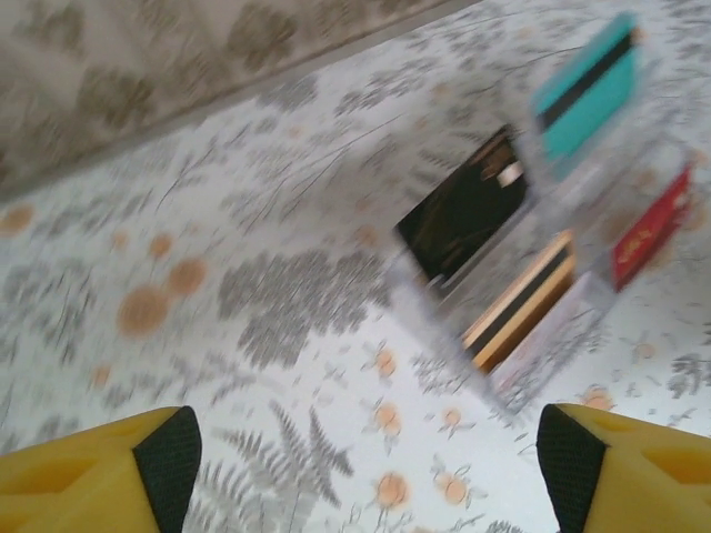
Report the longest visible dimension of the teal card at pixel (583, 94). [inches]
I'd put the teal card at pixel (583, 94) at 3.3 inches.
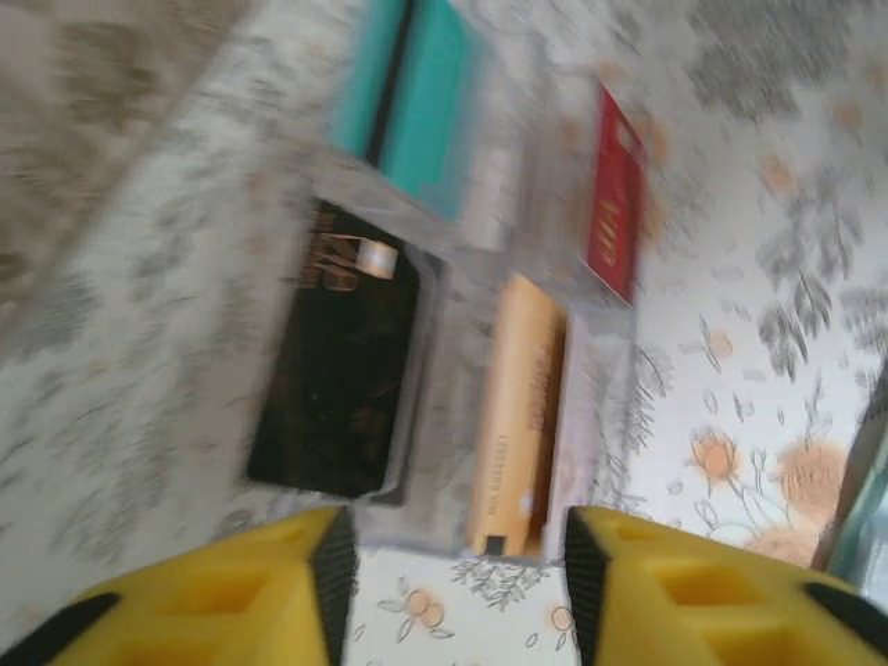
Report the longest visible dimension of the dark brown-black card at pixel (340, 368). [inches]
I'd put the dark brown-black card at pixel (340, 368) at 3.2 inches.
